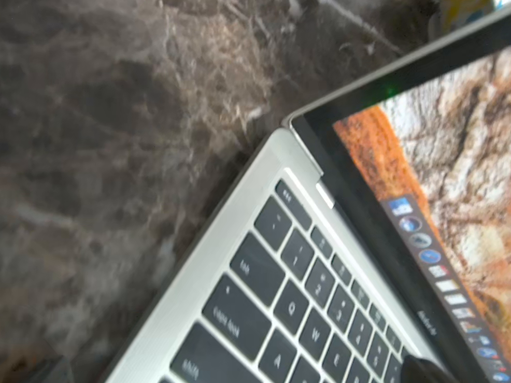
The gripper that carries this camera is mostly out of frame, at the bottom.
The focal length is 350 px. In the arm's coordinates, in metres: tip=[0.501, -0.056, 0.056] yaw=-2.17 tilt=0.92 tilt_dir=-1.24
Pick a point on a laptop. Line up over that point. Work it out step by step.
Laptop: at (487, 215)
Where the gripper would land: (183, 352)
Offset right in the image ≈ 0.113 m
Offset up in the image ≈ 0.046 m
Image right, in the arm's axes = (cos(yaw), sin(yaw)) = (cos(-2.17), sin(-2.17)) = (-0.564, -0.826)
Image up, in the arm's axes = (-sin(yaw), cos(yaw)) = (0.826, -0.564)
Move = offset right × image right + offset up × image up = 0.113 × (-0.564, -0.826) + 0.046 × (0.826, -0.564) = (-0.026, -0.119) m
Target = tip + move = (0.501, -0.056) + (-0.026, -0.119) = (0.475, -0.175) m
Distance to move = √((-0.026)² + (-0.119)²) = 0.122 m
Lined up already (within 0.02 m)? 0.122 ≥ 0.02, so no
